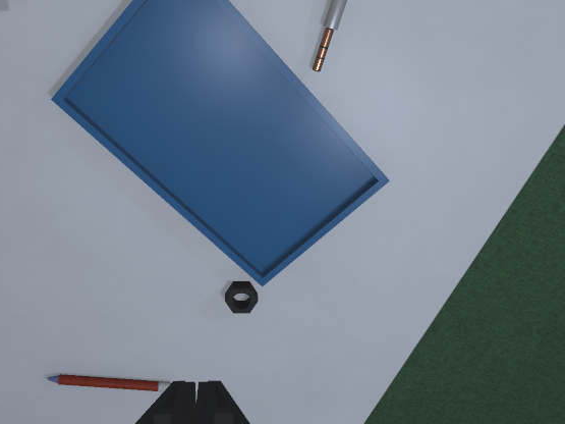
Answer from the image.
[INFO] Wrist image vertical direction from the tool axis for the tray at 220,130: up
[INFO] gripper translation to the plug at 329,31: 7.6 centimetres to the right, 8.5 centimetres up, 28.0 centimetres forward
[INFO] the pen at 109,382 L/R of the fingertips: left
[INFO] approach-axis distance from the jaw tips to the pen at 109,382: 30.3 centimetres
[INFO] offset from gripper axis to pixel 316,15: 6.8 centimetres to the right, 9.5 centimetres up
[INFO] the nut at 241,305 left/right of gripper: right
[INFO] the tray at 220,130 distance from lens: 38.9 centimetres
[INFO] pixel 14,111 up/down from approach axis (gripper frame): 2.9 centimetres up
